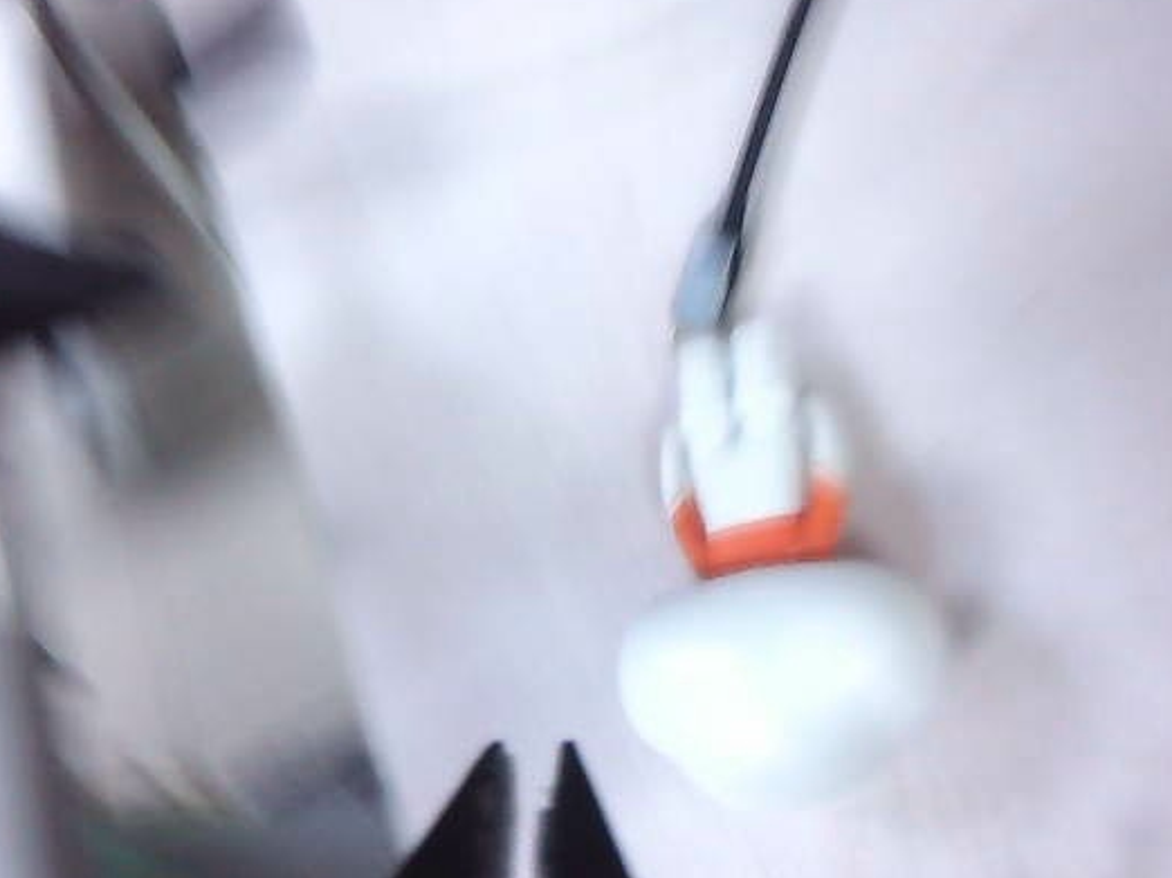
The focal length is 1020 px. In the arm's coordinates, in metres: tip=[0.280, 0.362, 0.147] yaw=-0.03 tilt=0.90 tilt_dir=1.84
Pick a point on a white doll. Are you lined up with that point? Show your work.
White doll: at (782, 674)
Spot straight below the gripper: (761, 723)
Gap right in the picture ≈ 0.004 m
Gap up in the picture ≈ 0.007 m
Picture right, in the arm's axes = (cos(yaw), sin(yaw)) = (cos(-0.03), sin(-0.03)) = (1.000, -0.030)
Picture up, in the arm's axes = (-sin(yaw), cos(yaw)) = (0.030, 1.000)
Move = gap right × picture right + gap up × picture up = 0.004 × (1.000, -0.030) + 0.007 × (0.030, 1.000) = (0.004, 0.007) m
Goal = tip + move = (0.280, 0.362) + (0.004, 0.007) = (0.284, 0.369) m
Distance to move = √(0.004² + 0.007²) = 0.008 m
Lined up (within 0.02 m)? 0.008 < 0.02, so yes
